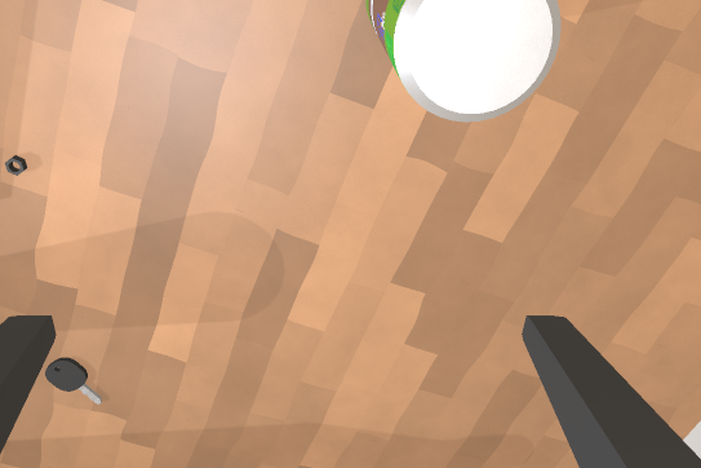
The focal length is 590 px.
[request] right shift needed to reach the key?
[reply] no
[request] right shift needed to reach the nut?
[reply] no
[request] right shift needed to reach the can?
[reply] yes
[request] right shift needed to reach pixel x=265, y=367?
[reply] no
